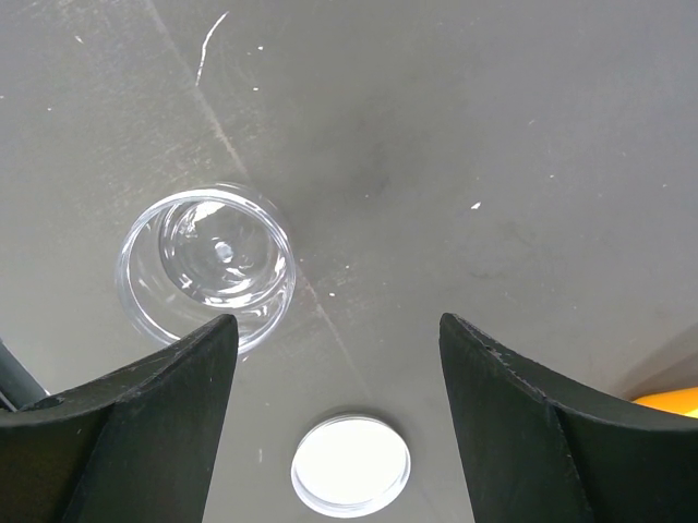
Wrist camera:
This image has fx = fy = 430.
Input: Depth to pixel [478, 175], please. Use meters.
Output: 0.264 m
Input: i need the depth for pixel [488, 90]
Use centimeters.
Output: 25.0 cm
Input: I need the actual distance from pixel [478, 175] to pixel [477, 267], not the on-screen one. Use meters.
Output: 0.059 m
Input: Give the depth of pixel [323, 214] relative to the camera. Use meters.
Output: 0.260 m
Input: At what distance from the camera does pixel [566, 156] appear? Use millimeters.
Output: 266 mm
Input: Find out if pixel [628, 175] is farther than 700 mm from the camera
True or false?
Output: false
